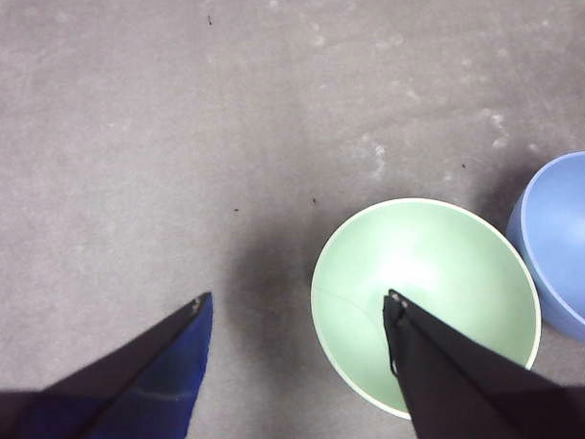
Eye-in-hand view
Could you estimate how far the green bowl located at column 422, row 283 is from the camera? A rough figure will do. Answer in a sentence.
The distance from the camera to the green bowl located at column 422, row 283 comes out to 365 millimetres.
camera distance: pixel column 173, row 40 less than pixel column 145, row 202? Yes or no?
no
How distant is the green bowl located at column 422, row 283 from pixel column 145, row 202? A rough figure will do. Answer in a sentence.
From pixel column 145, row 202 to the green bowl located at column 422, row 283 it is 266 millimetres.
